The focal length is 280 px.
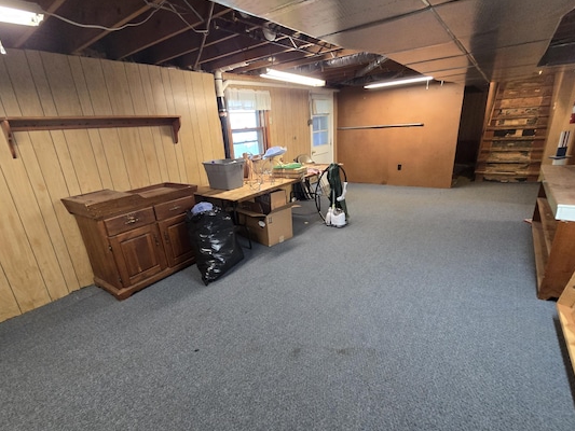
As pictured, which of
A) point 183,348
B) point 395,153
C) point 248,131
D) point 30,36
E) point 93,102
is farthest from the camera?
point 395,153

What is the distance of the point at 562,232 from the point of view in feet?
7.02

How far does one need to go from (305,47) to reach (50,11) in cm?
217

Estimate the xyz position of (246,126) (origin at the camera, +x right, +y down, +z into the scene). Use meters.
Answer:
(-0.73, -1.54, 4.93)

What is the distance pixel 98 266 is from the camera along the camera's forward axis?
2.66 m

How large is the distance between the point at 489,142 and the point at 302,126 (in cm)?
418

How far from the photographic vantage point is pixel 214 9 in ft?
6.79

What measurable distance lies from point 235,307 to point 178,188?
4.94ft

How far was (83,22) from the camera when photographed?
2.21 meters

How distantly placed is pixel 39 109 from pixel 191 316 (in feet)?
7.21

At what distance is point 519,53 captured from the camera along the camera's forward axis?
287cm

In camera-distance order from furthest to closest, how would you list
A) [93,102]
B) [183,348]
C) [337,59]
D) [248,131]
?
[248,131]
[337,59]
[93,102]
[183,348]

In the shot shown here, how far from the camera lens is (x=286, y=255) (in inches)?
128

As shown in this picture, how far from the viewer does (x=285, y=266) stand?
9.81ft

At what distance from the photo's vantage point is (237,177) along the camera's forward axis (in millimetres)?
3366

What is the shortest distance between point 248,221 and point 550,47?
4487mm

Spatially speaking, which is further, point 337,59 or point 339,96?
point 339,96

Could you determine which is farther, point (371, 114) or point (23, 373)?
point (371, 114)

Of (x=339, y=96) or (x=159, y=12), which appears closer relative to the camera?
(x=159, y=12)

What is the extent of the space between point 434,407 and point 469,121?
8.35 metres

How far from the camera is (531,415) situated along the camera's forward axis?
4.56 feet

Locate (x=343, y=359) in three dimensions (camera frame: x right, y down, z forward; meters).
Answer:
(0.35, 0.93, 1.76)

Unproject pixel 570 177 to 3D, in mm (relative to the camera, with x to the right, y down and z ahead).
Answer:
(2843, -375, 2973)
